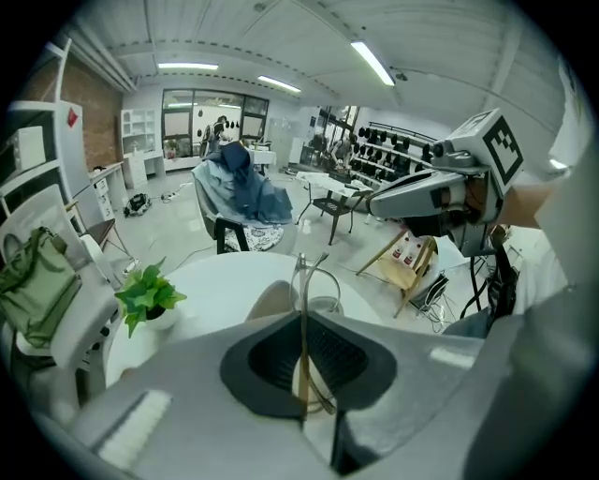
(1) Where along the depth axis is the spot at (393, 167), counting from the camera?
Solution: 2.49 m
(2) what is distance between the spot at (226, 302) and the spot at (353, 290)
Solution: 0.25 m
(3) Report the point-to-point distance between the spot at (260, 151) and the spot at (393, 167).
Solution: 2.67 m
